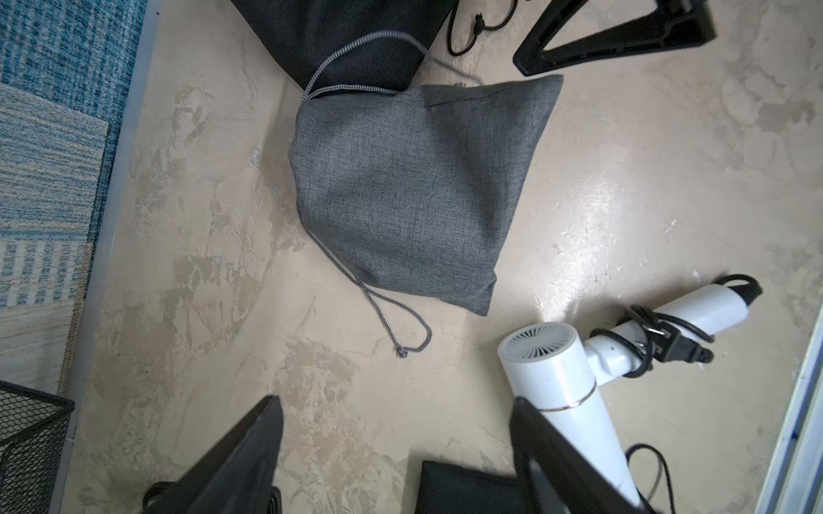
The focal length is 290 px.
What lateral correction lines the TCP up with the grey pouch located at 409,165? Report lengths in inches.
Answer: Right by 0.4 inches.
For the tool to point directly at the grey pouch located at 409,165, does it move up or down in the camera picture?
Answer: Up.
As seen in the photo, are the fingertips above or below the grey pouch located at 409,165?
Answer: Below.
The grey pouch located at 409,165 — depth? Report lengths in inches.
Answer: 9.1 inches.
